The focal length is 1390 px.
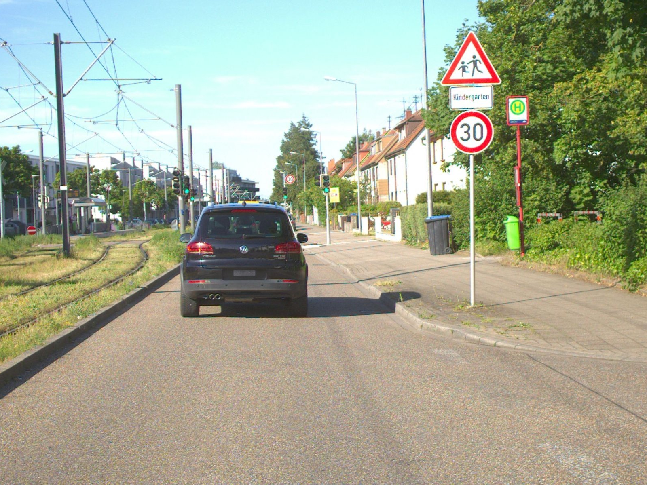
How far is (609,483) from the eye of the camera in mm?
8024

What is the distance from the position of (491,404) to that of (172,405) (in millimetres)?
2522

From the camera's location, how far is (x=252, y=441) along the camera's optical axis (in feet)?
30.5

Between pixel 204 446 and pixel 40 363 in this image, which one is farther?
pixel 40 363

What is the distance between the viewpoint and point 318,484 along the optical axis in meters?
7.96

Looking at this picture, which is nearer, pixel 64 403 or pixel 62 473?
pixel 62 473

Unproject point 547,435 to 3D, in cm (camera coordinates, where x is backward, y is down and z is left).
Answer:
(-959, 132, -155)

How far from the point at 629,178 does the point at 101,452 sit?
31.2 metres

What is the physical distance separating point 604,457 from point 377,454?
1.42 metres

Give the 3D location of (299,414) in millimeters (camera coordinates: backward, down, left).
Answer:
(-10607, 1305, 188)

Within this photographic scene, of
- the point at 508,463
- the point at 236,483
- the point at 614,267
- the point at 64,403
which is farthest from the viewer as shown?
the point at 614,267

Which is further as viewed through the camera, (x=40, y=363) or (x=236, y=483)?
(x=40, y=363)

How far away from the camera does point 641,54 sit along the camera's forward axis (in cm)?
1895

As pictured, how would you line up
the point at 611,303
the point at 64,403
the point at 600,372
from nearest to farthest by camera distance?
the point at 64,403 < the point at 600,372 < the point at 611,303

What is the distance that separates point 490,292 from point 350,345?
656cm

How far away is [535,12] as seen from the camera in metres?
26.2

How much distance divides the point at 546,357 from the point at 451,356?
0.98 meters

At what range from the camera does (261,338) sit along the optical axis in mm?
16793

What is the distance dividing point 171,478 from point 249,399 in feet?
10.6

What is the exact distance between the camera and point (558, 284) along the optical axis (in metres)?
22.7

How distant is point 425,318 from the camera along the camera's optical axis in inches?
719

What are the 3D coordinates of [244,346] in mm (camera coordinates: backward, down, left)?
(-15649, 1175, 889)

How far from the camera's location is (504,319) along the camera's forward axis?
57.0 ft
